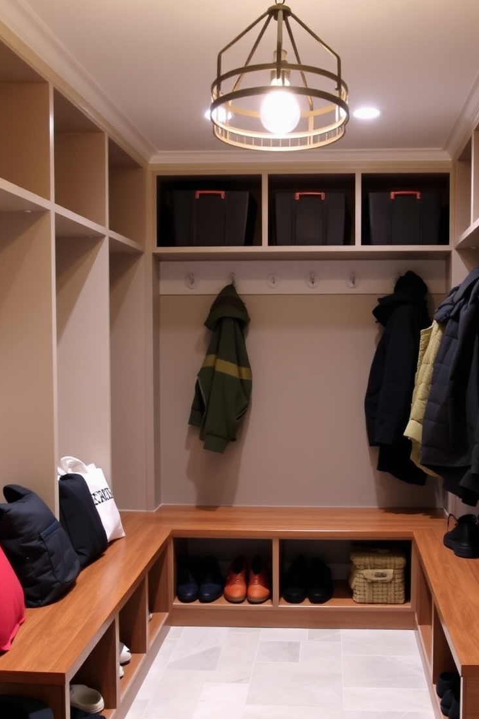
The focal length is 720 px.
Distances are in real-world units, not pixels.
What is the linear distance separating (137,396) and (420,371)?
5.23 feet

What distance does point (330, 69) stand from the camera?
2.74 meters

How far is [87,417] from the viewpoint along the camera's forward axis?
11.0 feet

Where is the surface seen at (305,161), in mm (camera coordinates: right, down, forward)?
(353, -1056, 3855)

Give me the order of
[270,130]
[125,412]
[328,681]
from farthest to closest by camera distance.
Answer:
[125,412]
[328,681]
[270,130]

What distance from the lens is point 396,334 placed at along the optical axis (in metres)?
3.87

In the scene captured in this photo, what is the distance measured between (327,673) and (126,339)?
79.6 inches

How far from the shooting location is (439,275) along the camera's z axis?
159 inches

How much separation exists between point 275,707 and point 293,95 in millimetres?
2240

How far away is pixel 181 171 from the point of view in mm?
3967

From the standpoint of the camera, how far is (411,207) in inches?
149

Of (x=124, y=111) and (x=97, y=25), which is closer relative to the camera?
(x=97, y=25)

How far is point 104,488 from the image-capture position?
10.7ft

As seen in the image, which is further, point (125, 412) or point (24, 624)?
point (125, 412)

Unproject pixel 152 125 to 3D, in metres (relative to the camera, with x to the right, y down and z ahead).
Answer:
(-0.41, -1.10, 3.45)

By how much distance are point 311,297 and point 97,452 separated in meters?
1.55

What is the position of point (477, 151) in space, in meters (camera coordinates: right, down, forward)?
(1.03, -0.90, 3.10)

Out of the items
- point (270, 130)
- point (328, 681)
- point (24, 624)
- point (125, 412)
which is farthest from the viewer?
point (125, 412)

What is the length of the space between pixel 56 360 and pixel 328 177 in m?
1.88

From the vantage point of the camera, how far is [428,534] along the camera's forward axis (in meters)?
3.48

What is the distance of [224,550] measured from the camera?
164 inches

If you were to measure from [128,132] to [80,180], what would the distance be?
0.42 m

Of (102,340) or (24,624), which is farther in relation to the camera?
(102,340)
